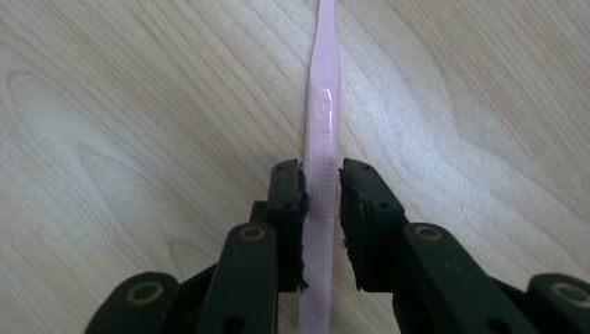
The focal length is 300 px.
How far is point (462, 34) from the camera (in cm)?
12.0
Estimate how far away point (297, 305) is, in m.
0.117
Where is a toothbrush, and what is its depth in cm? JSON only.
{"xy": [322, 88], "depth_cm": 12.0}
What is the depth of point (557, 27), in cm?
11.8
